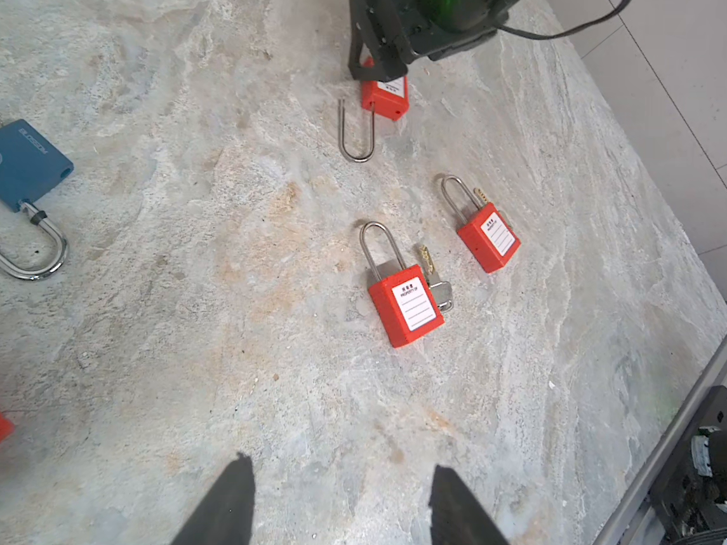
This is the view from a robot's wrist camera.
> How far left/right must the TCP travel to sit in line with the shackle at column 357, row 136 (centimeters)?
Roughly 2 centimeters to the right for the shackle at column 357, row 136.
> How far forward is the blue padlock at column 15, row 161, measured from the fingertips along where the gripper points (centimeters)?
The blue padlock at column 15, row 161 is 16 centimeters ahead.
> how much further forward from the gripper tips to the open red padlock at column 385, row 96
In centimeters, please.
32 centimeters from the fingertips.
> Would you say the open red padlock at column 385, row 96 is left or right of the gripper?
Right for the open red padlock at column 385, row 96.
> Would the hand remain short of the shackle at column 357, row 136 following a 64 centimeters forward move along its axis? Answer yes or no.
No
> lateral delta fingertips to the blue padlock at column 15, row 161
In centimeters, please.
Should be 17 centimeters to the left.
